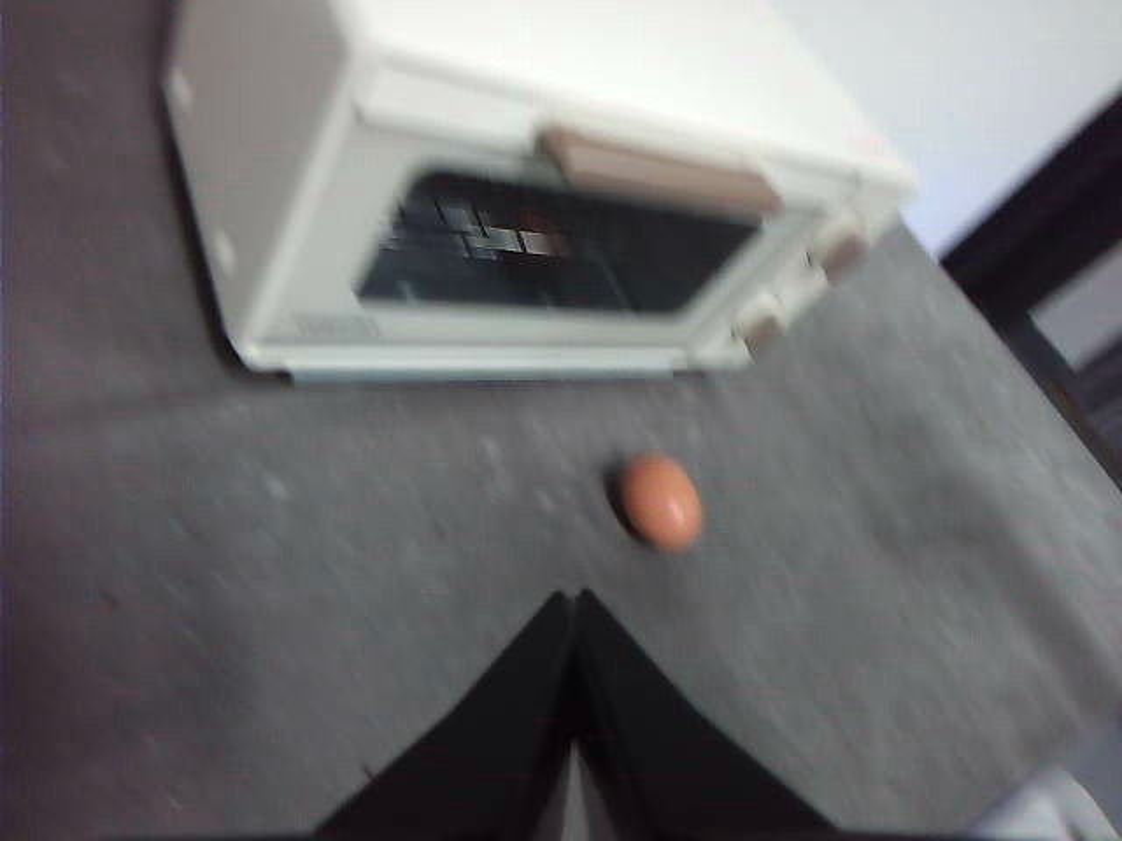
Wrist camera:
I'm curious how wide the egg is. 4.6 cm
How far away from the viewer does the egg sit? 46.6 cm
